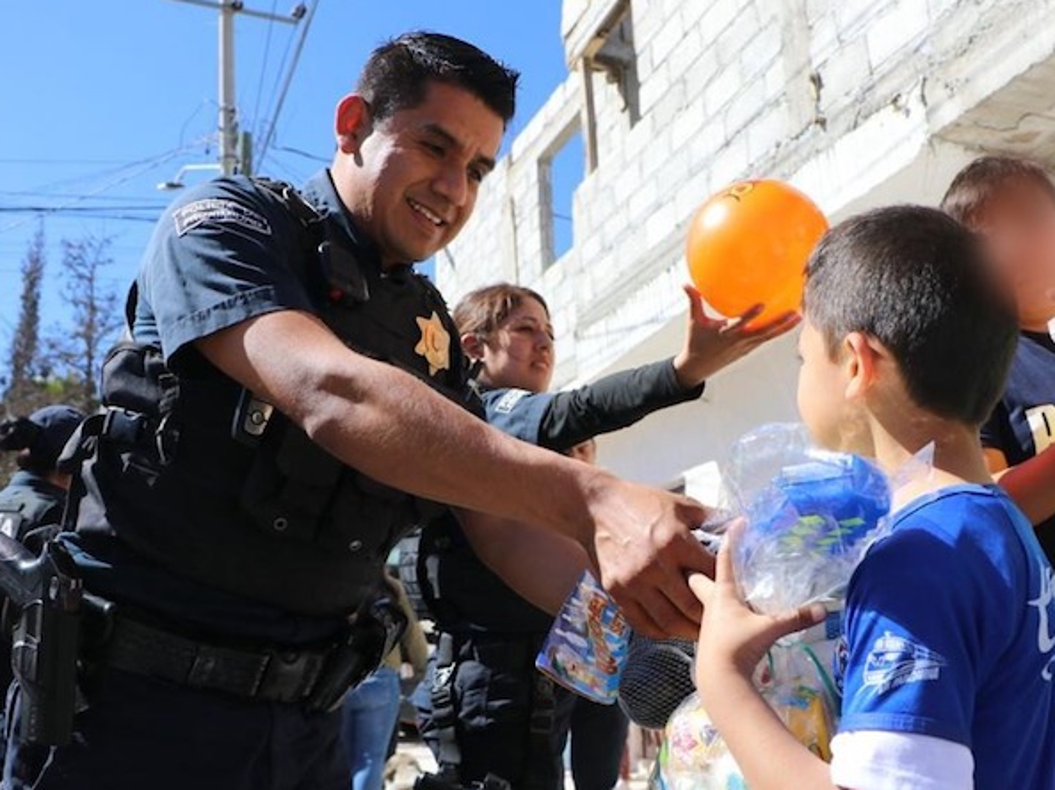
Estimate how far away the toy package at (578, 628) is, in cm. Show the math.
Edge pixels: (605, 591), (559, 686)
Real span ≈ 14.3 cm
Apparent span = sqrt((605 - 559)^2 + (686 - 591)^2) = 106 px
Focal length ≈ 1080 px
Depth = focal length * real span / apparent span = 1080 * 14.3 / 106 = 145.7 cm
